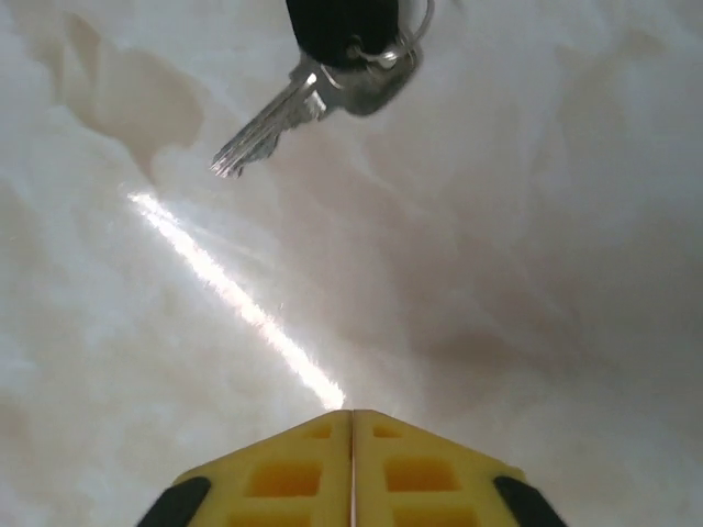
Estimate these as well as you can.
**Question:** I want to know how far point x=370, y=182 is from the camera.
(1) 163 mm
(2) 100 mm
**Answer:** 2

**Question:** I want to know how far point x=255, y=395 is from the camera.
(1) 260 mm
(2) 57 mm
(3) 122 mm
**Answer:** 3

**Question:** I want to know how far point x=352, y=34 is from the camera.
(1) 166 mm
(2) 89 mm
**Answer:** 2

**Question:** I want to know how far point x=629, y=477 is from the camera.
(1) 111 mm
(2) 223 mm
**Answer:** 1

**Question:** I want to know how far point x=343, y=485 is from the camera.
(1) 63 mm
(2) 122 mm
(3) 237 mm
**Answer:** 1

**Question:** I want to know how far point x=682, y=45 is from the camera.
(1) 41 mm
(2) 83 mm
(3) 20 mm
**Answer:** 2

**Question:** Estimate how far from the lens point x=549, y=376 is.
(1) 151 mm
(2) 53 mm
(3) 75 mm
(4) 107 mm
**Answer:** 4

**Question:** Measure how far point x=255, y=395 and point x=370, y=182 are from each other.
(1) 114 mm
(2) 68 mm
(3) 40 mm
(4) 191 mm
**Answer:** 2

